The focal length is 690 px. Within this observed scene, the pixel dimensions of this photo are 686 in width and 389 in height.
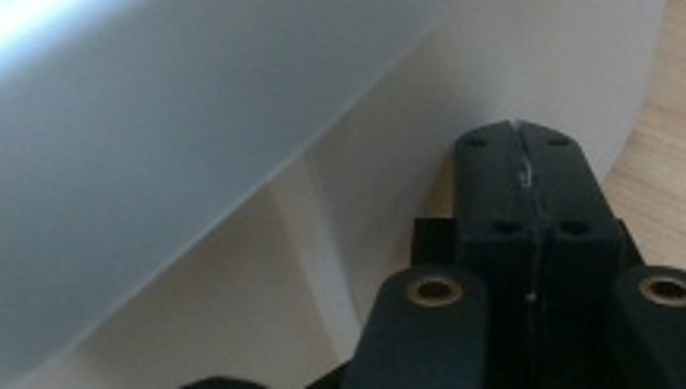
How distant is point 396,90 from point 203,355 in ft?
0.124

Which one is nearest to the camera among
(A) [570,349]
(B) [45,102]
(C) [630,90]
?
(B) [45,102]

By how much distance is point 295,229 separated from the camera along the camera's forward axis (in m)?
0.082

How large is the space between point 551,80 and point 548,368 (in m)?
0.065

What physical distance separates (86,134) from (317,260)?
0.039 m

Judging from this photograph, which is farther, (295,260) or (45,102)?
(295,260)

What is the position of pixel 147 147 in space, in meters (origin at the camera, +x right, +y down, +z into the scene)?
(-0.015, -0.004, 0.058)

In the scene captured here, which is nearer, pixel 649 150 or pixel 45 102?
pixel 45 102

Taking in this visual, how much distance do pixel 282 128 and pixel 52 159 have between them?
21mm

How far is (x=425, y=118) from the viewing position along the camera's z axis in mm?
90

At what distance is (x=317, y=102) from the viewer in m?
0.068

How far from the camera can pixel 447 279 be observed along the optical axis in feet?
0.241

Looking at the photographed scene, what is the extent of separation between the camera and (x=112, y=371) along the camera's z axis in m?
0.074

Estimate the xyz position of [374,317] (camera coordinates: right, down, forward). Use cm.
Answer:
(0.3, 1.2, 6.9)

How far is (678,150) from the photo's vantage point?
0.187 meters

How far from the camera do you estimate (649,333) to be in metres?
0.062

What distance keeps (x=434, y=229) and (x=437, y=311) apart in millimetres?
25

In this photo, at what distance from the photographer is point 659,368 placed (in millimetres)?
58

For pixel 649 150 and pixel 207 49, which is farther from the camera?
pixel 649 150

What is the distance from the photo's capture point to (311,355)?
3.77 inches

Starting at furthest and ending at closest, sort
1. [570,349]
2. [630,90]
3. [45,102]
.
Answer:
[630,90], [570,349], [45,102]

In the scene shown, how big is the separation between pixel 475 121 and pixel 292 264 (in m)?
0.037

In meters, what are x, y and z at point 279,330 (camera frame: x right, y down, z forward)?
(-0.007, 0.017, 0.089)
